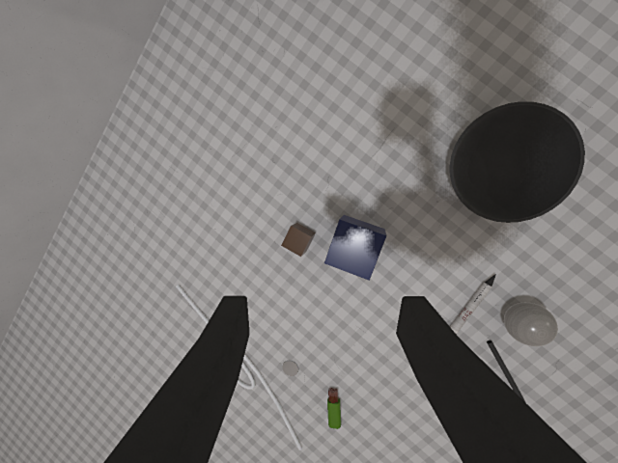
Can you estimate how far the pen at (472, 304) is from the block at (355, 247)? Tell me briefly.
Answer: Approximately 5.8 inches.
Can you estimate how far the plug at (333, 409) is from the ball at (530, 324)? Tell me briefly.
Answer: Approximately 9.7 inches.
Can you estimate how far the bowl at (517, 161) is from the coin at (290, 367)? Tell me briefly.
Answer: Approximately 14.2 inches.
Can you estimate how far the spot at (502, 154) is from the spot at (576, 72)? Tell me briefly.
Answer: Approximately 3.6 inches.
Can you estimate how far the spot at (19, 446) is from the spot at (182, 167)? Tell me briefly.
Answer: Approximately 26.3 inches.
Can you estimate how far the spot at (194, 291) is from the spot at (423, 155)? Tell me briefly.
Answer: Approximately 13.6 inches.
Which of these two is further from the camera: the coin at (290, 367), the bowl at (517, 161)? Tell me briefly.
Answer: That's the coin.
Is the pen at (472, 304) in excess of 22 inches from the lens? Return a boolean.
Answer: False
